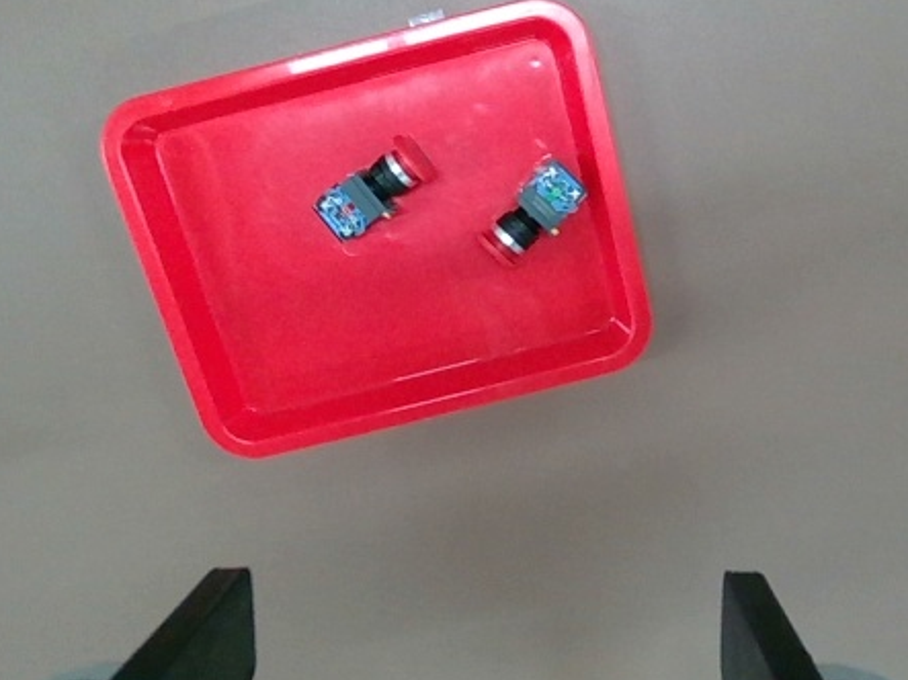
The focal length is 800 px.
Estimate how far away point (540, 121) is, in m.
0.558
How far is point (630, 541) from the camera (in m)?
0.639
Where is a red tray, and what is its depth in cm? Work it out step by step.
Position in the image: (310, 338)
Edge pixels: (152, 287), (620, 173)
Size in the image = sqrt((620 - 152)^2 + (287 - 173)^2) = 482 px
True size: about 33.0 cm
Distance from the camera = focal length * true size / size in the image = 800 * 33.0 / 482 = 54.8 cm
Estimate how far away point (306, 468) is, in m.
0.611
